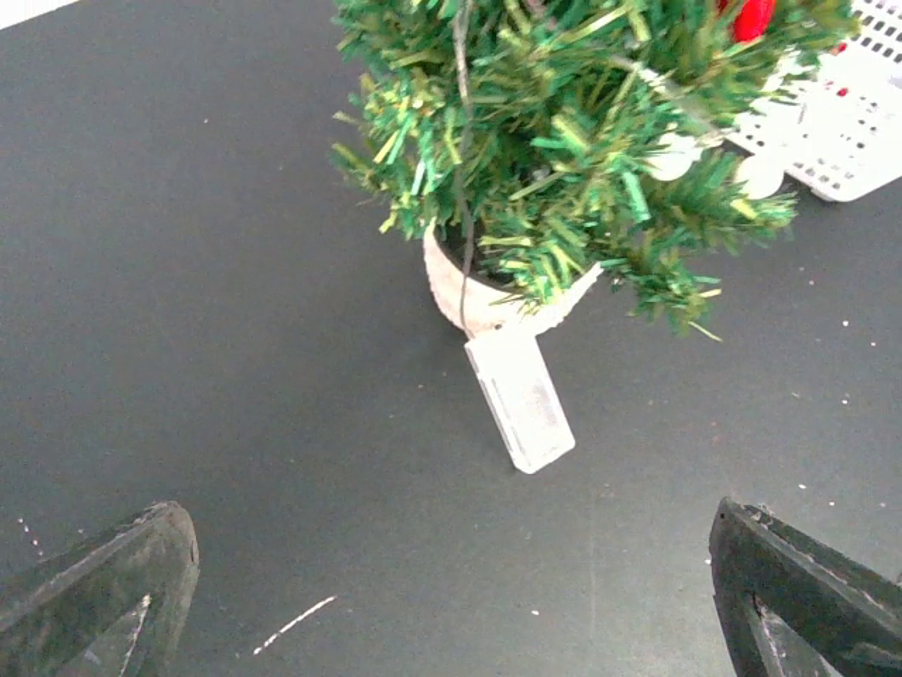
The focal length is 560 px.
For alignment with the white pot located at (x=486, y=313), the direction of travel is right.
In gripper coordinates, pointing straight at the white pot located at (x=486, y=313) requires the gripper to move down.
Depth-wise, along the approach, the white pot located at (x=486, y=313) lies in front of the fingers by 20 cm.
